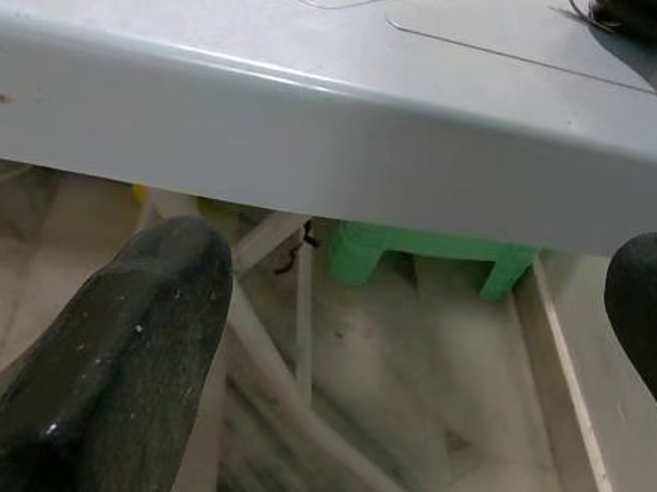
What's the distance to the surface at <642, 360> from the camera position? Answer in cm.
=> 9.0 cm
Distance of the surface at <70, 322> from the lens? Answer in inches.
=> 2.7 in
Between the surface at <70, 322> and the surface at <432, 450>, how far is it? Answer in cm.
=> 86.8 cm
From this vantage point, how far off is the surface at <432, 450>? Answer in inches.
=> 34.4 in
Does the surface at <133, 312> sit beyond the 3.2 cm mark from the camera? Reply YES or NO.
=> YES
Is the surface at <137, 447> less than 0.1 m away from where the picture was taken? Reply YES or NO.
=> YES
